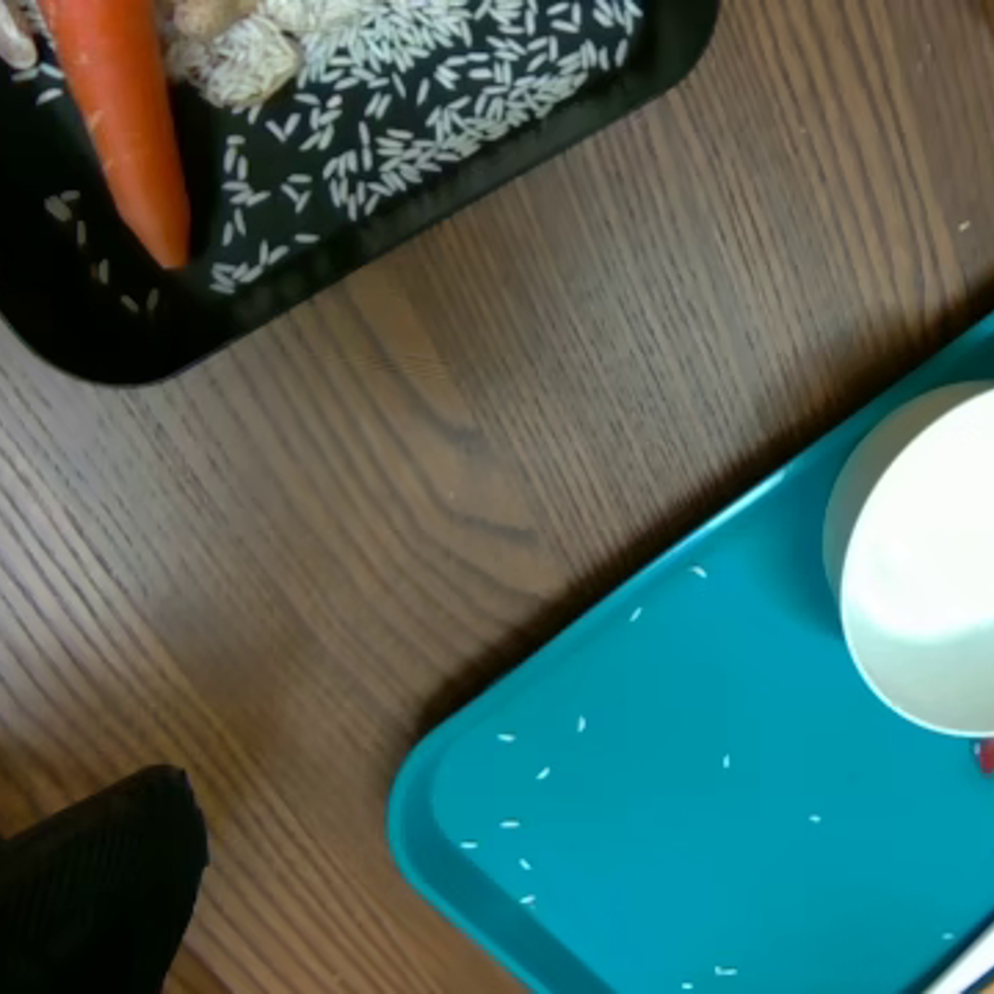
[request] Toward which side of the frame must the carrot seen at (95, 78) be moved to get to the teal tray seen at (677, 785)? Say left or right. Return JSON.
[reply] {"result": "right"}
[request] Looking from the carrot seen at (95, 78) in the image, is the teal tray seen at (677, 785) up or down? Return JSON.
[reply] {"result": "down"}
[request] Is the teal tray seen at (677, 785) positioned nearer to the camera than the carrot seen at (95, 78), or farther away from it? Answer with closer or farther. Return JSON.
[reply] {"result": "farther"}
